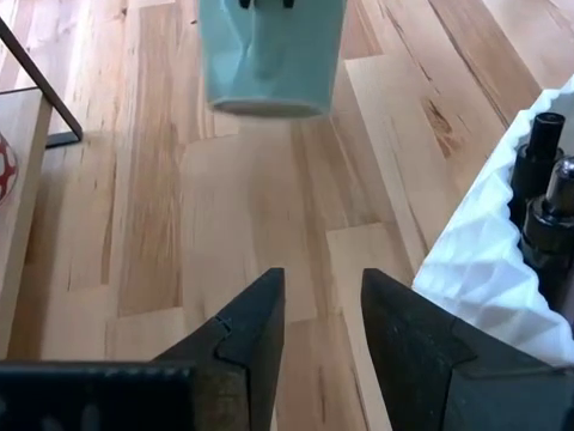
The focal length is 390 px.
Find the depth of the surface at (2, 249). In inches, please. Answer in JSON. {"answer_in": 7.7}
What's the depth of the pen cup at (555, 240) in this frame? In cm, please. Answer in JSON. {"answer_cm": 8.5}
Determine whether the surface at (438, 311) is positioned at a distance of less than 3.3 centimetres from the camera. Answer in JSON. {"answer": false}
